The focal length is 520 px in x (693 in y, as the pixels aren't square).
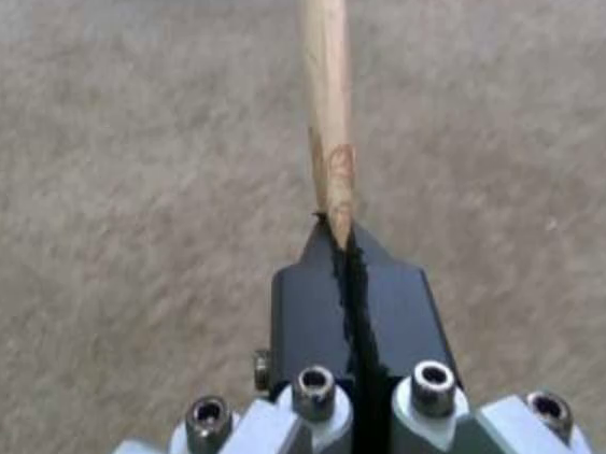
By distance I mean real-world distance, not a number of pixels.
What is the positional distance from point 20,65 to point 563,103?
377mm

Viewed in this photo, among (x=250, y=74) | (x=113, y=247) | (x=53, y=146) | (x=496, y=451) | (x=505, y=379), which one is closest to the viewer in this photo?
(x=496, y=451)

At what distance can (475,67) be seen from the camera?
1.232 feet

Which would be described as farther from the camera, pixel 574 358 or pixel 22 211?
pixel 22 211

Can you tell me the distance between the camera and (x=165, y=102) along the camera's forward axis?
342 millimetres

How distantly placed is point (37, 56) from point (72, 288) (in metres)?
0.20

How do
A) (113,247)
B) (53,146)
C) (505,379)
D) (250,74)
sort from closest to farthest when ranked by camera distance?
(505,379), (113,247), (53,146), (250,74)

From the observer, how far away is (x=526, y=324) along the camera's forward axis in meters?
0.23

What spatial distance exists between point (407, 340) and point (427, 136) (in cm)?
23.4

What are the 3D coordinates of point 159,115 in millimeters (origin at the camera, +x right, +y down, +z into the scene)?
(-92, -53, 331)

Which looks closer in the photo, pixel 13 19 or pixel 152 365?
pixel 152 365

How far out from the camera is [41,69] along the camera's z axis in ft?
1.20

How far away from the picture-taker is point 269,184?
289 millimetres

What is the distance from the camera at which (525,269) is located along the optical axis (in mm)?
249

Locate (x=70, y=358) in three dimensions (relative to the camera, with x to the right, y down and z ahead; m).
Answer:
(-0.100, 0.042, 0.216)

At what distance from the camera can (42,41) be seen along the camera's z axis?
1.287ft

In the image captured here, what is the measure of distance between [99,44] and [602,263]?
0.35 metres

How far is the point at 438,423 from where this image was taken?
8.7 cm

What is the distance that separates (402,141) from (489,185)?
0.183ft

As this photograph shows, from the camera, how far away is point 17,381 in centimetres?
20.9

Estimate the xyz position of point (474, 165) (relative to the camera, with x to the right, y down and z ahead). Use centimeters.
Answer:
(9.9, -2.7, 30.2)

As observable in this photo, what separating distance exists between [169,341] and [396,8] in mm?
311

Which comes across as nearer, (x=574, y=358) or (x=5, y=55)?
(x=574, y=358)
